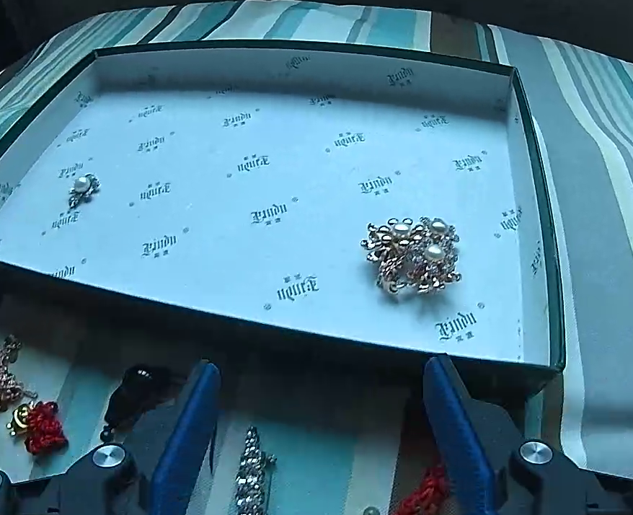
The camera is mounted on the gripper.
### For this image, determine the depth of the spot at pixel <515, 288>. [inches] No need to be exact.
8 inches

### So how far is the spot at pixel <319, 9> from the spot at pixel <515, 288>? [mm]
367 millimeters

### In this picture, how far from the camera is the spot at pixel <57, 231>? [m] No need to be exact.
0.23 meters

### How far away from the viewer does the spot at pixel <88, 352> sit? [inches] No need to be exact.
7 inches

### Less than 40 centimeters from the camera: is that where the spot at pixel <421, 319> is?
Yes

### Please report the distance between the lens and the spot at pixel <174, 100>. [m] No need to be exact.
0.30 meters

